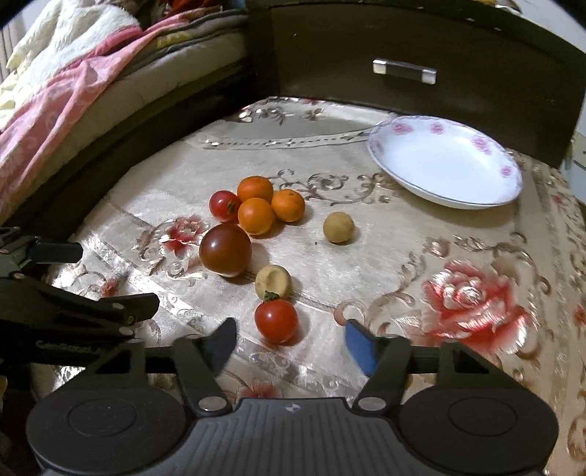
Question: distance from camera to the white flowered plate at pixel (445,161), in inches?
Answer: The camera is 10.7 inches from the white flowered plate at pixel (445,161).

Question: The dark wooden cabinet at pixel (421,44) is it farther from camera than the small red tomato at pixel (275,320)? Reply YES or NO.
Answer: YES

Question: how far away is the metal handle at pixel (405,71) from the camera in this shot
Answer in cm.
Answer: It's about 28.3 centimetres away.

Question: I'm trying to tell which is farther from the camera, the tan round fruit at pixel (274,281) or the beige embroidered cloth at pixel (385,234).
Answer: The beige embroidered cloth is farther.

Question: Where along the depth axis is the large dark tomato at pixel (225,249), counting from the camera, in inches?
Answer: Roughly 7.6 inches from the viewpoint.

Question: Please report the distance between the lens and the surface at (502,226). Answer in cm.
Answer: It's 21.1 centimetres away.

